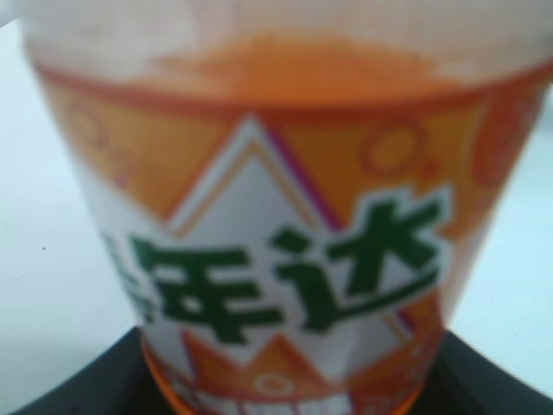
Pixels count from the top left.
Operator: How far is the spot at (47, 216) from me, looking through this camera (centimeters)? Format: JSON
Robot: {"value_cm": 23.6}
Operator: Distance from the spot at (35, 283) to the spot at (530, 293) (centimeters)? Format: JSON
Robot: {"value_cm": 23.4}
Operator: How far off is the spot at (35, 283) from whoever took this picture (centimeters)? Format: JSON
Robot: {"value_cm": 20.4}
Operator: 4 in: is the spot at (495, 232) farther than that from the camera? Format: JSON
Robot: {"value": true}
